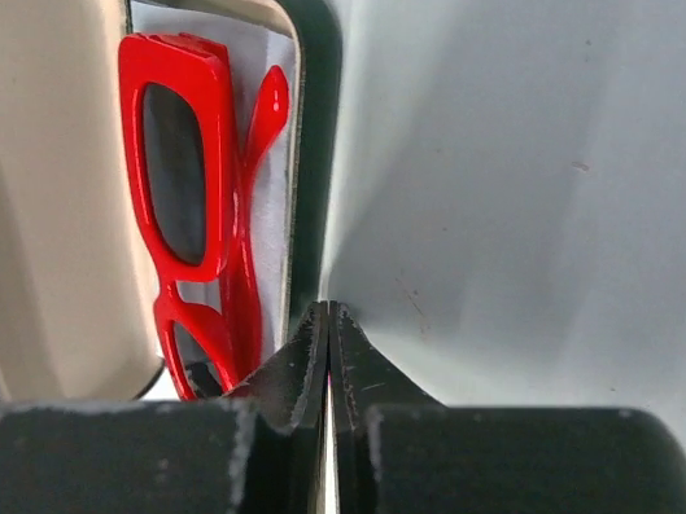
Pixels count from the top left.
In this image, the depth of the point at (160, 114) is roughly 13 cm.
Measured point to point, the point at (451, 306) and the point at (594, 304) are 3 cm apart.
A straight line from the point at (221, 286) to the point at (217, 40) would be 6 cm long.
Looking at the point at (217, 40) and the point at (221, 286), what sits nearer the lens is the point at (217, 40).
The estimated depth of the point at (271, 291) from the camera is 13 cm.
From the lens, the point at (594, 304) is about 10 cm away.
Of the point at (545, 18) and the point at (451, 306), nearest the camera position is the point at (545, 18).
